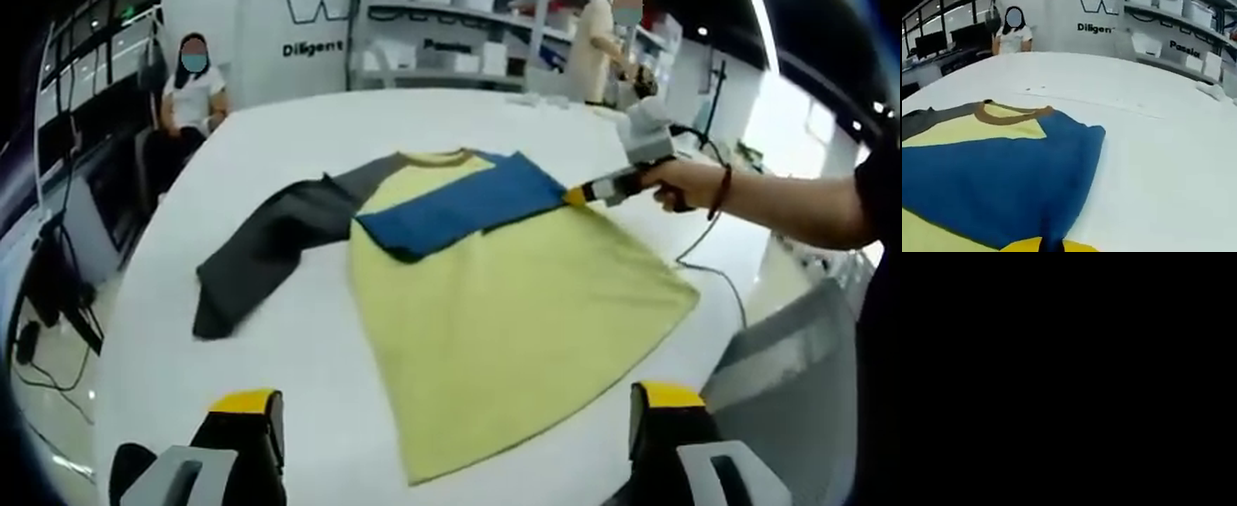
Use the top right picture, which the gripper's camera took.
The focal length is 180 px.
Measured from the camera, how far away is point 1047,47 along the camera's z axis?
241.1 cm

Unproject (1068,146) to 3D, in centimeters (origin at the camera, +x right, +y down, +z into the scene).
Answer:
(-0.1, 2.2, 18.6)

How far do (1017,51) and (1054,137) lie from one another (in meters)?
1.923

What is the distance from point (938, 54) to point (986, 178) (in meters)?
2.720

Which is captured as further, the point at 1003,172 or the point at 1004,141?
the point at 1004,141

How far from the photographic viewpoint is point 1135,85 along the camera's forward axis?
1.439ft

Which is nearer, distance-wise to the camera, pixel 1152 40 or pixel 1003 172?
pixel 1003 172

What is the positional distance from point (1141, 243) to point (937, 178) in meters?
0.192

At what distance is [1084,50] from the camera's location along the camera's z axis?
2.334 meters

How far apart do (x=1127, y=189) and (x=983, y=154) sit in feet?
0.489

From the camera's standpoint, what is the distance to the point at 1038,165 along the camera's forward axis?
0.160 meters

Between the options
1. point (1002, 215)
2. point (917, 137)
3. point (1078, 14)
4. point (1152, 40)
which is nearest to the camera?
point (1002, 215)

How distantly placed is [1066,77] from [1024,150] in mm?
312

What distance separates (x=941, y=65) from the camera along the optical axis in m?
1.518

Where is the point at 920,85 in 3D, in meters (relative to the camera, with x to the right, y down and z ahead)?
(-1.837, -0.641, 1.626)

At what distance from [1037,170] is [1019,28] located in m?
2.101

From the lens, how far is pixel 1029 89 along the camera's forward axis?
0.366 m

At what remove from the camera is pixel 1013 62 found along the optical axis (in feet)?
2.173

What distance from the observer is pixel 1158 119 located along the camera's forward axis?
283 mm

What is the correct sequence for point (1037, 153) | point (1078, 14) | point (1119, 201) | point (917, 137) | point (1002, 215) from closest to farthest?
point (1002, 215)
point (1119, 201)
point (1037, 153)
point (917, 137)
point (1078, 14)

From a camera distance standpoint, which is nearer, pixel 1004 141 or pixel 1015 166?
pixel 1015 166

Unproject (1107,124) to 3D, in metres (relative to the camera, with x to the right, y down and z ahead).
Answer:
(0.055, -0.003, 0.251)

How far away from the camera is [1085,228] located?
0.117 m
